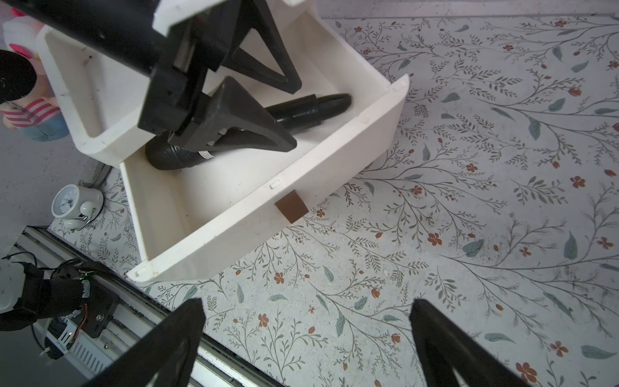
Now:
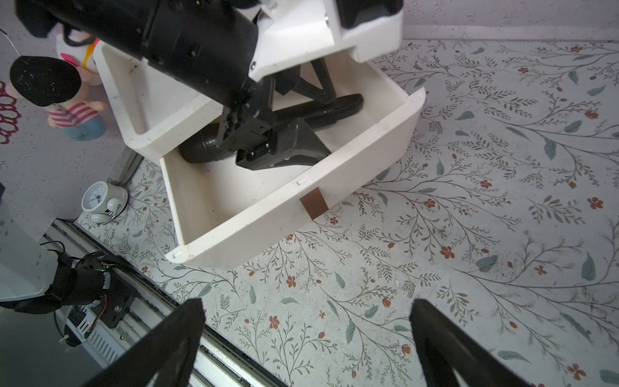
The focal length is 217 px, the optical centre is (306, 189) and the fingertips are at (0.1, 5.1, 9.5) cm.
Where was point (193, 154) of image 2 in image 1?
[161, 160]
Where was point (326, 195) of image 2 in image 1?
[304, 197]
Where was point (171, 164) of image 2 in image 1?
[133, 170]
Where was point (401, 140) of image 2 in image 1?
[385, 133]
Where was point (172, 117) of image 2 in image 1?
[129, 117]
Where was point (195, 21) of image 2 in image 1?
out of view
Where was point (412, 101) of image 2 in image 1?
[395, 90]
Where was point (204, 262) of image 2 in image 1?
[173, 276]
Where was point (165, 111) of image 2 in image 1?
[123, 109]
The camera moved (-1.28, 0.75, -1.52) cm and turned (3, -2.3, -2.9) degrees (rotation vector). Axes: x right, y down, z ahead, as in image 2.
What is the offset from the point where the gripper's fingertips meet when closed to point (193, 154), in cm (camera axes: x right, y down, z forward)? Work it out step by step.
Same point in image 1: (161, 160)
Lens distortion: small
Without the rotation = (161, 160) rotated by (-3, 2.3, 2.9) degrees = (175, 165)
Shift in x = 175 - 193 = -18 px
Pixels from centre = 175 - 306 = -131 px
Depth = (focal length * move right - pixels from centre * move ahead) / shift = (217 * (-1.28) - (-131) * (-1.52)) / (-18) = (-277.76 - 199.12) / (-18) = -476.88 / (-18) = 26.5 cm
Right of the camera: about -13.9 cm
Down from the camera: about -3.9 cm
Offset = (right, down, depth) - fingertips = (-13.9, -3.9, 26.5) - (0.1, 5.1, 9.5) = (-14.0, -9.0, 17.0) cm
Is that point where the fingertips would close? no
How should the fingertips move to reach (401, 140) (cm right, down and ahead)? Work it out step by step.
Same point in image 1: (385, 133)
Lens distortion: small
Without the rotation = (385, 133) rotated by (-3, 2.3, 2.9) degrees = (397, 148)
Shift in y = 148 - 140 = 8 px, too small to triangulate
Estimated depth: about 20.7 cm
Right of the camera: about 9.1 cm
Down from the camera: about -4.3 cm
Offset = (right, down, depth) - fingertips = (9.1, -4.3, 20.7) - (0.1, 5.1, 9.5) = (9.0, -9.4, 11.2) cm
Is that point where the fingertips would close? no
